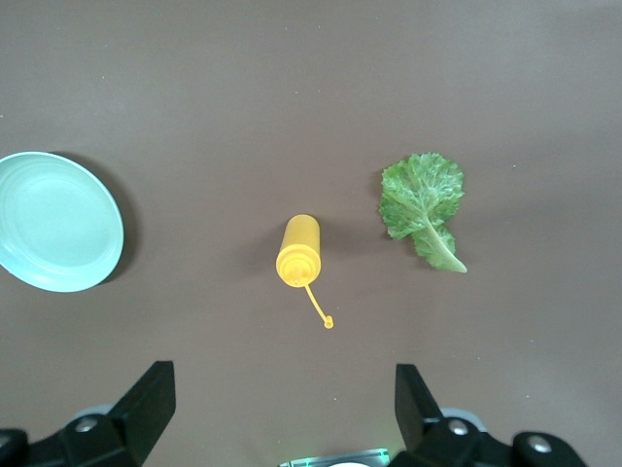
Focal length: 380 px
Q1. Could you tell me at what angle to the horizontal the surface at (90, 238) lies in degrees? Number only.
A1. 2

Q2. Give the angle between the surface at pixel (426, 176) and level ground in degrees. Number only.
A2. 21

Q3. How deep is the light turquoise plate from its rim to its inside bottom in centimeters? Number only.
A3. 1.8

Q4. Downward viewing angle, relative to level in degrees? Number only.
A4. 71

